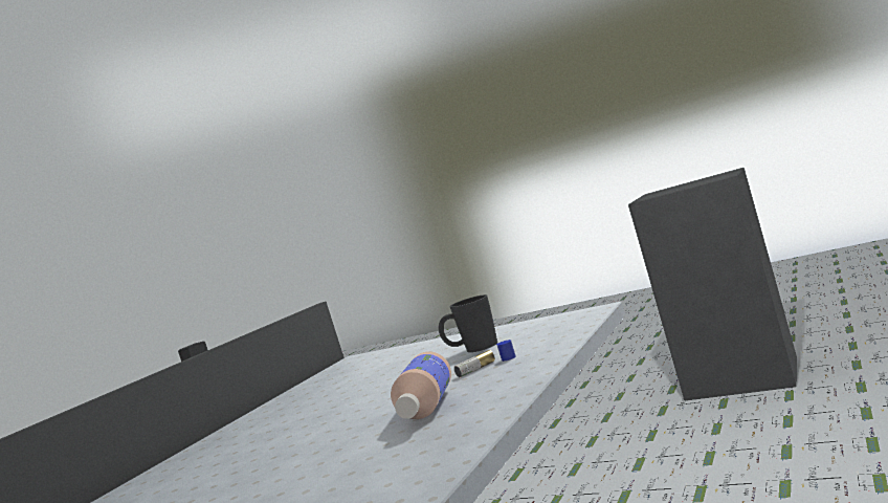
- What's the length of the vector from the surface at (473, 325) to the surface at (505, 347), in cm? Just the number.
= 13.7
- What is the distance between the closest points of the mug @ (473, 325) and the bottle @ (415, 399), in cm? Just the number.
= 20.6
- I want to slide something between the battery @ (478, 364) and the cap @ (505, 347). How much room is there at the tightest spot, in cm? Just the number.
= 0.8
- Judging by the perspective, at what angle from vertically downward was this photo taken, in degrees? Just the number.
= 87
